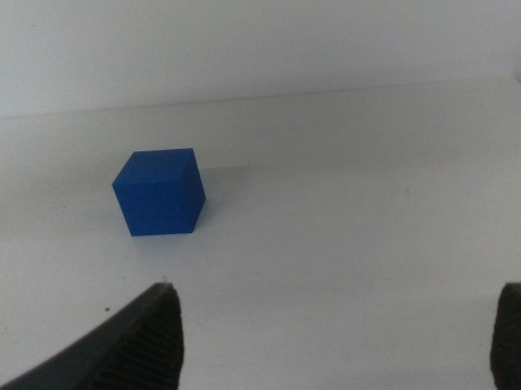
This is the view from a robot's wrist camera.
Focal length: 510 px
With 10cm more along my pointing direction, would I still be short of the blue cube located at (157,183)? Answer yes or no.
Yes.

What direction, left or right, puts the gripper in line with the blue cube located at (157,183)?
Left.

